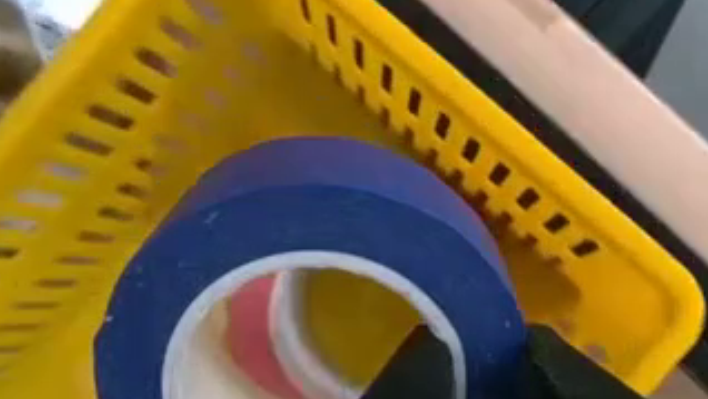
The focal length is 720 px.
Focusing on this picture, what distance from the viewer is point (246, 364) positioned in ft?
0.418

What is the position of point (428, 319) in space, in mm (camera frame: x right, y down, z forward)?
(10, 16, 97)

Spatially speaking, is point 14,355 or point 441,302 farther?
point 14,355

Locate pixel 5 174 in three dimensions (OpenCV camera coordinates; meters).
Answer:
(-0.060, -0.004, 0.132)

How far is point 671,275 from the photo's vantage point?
10.7cm

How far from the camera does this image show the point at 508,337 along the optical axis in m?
0.097

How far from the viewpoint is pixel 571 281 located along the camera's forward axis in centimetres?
14.3

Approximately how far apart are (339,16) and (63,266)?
0.286 feet

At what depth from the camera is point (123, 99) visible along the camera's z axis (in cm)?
14.2

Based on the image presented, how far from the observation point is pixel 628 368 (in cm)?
11.1

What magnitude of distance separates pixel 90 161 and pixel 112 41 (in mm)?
29

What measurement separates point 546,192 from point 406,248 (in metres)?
0.032

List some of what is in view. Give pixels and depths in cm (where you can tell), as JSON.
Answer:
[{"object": "yellow basket", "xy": [591, 264], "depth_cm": 12.2}, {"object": "blue tape roll", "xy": [310, 331]}]

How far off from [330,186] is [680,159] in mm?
96

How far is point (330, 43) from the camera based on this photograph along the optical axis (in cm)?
14.3

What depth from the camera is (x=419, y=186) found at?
3.98 inches

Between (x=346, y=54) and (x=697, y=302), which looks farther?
(x=346, y=54)

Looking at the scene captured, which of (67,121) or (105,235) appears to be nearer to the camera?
(67,121)
